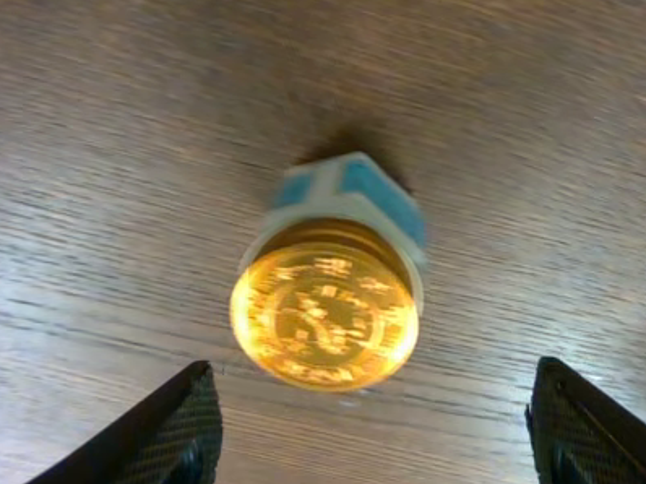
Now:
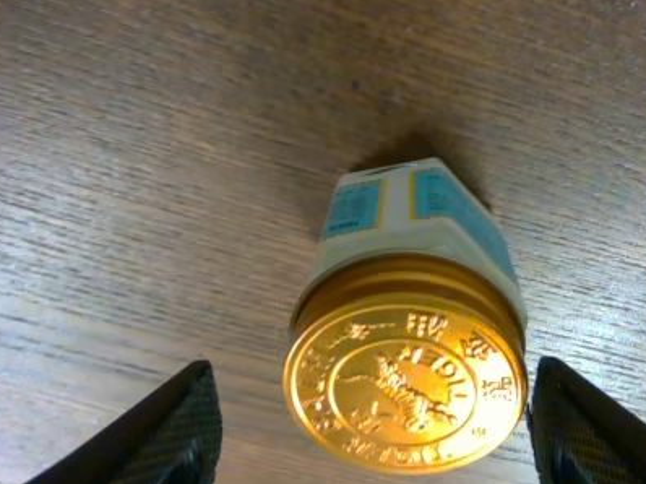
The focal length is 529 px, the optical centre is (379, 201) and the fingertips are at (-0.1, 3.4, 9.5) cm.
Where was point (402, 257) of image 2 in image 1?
[320, 220]
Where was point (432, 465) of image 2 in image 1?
[352, 382]
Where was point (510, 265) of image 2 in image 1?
[417, 232]
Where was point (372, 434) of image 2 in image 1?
[303, 357]
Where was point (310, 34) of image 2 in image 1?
[256, 58]
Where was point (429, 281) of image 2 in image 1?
[337, 235]
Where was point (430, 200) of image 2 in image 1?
[351, 182]
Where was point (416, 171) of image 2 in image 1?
[344, 162]
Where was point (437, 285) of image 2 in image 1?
[343, 237]
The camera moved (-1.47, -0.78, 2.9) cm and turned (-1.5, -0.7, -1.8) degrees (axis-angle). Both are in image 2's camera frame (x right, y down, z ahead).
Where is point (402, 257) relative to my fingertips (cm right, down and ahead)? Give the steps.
In image 1: (320, 220)
Lens distortion: small
With the camera's turn undone = (320, 220) rotated by (1.5, 0.7, 1.8) degrees = (326, 204)
Parallax in x = 326 - 402 = -76 px
Pixels from centre = 326 - 379 = -53 px
Depth = (focal length * move right - pixels from centre * move ahead) / parallax = (529 * (-1.47) - (-53) * 2.9) / (-76) = (-777.63 - (-153.7)) / (-76) = -623.93 / (-76) = 8.2 cm
Right of the camera = (x - centre x) * depth / focal length = (402 - 379) * 8.2 / 529 = 0.4 cm
Down from the camera = (y - centre y) * depth / focal length = (257 - 201) * 8.2 / 529 = 0.9 cm
From the fingertips = (right, down, depth) - fingertips = (0.4, 0.9, 8.2) - (-0.1, 3.4, 9.5) = (0.5, -2.5, -1.3) cm
Between the fingers? no
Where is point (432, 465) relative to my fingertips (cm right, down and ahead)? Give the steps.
In image 1: (352, 382)
Lens distortion: small
With the camera's turn undone = (352, 382) rotated by (1.5, 0.7, 1.8) degrees = (353, 366)
Parallax in y = 366 - 465 = -99 px
Pixels from centre = 366 - 201 = 165 px
Depth = (focal length * move down - pixels from centre * move ahead) / parallax = (529 * (-0.78) - 165 * 2.9) / (-99) = (-412.62 - 478.5) / (-99) = -891.12 / (-99) = 9.0 cm
Right of the camera = (x - centre x) * depth / focal length = (432 - 379) * 9.0 / 529 = 0.9 cm
Down from the camera = (y - centre y) * depth / focal length = (465 - 201) * 9.0 / 529 = 4.5 cm
From the fingertips = (right, down, depth) - fingertips = (0.9, 4.5, 9.0) - (-0.1, 3.4, 9.5) = (1.0, 1.1, -0.5) cm
Between the fingers? yes
